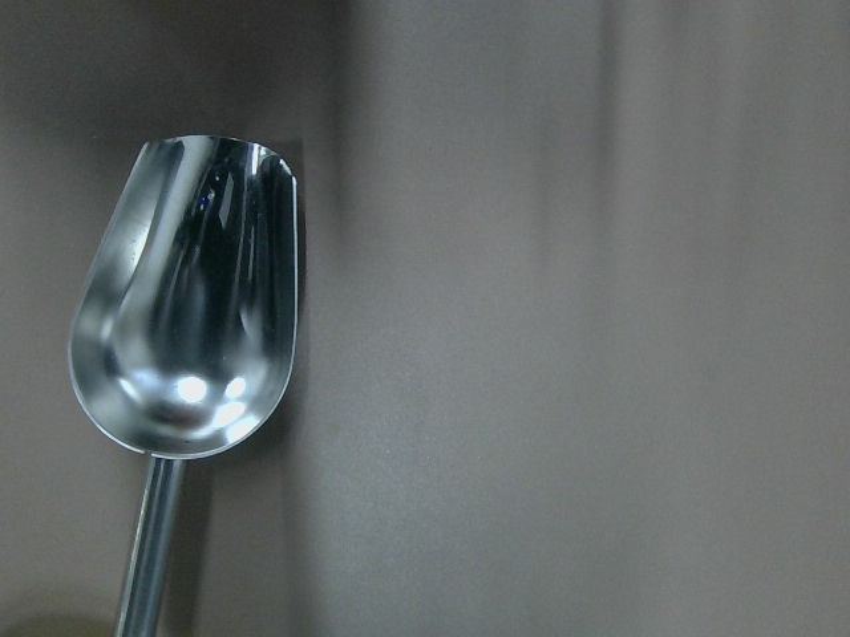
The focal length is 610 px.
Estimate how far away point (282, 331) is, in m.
0.295
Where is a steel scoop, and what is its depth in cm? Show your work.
Position in the image: (186, 305)
Endpoints: (70, 370), (277, 404)
Span in pixels = √((277 - 70)² + (404 - 370)²) = 210 px
Actual span ≈ 9.1 cm
Distance from the camera = focal length · actual span / span in pixels = 610 · 9.1 / 210 = 26.4 cm
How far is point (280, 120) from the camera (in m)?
0.295
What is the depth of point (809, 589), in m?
0.355
